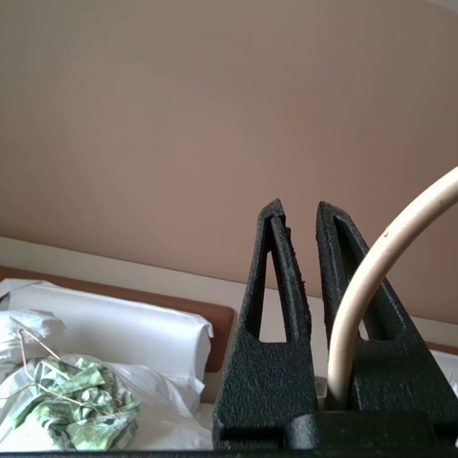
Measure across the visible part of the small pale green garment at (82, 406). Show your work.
Real size ≈ 26.0 cm
Edge pixels: (31, 387), (136, 428)
Size in pixels = √((136 − 31)² + (428 − 387)²) = 113 px
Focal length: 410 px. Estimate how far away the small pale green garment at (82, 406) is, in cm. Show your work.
Depth = focal length × real size / size in pixels = 410 × 26.0 / 113 = 94.3 cm
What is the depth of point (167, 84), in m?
1.52
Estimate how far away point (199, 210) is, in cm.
163.0
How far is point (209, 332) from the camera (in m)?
1.55
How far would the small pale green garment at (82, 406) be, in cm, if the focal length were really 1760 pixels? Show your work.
Depth = focal length × real size / size in pixels = 1760 × 26.0 / 113 = 405.0 cm
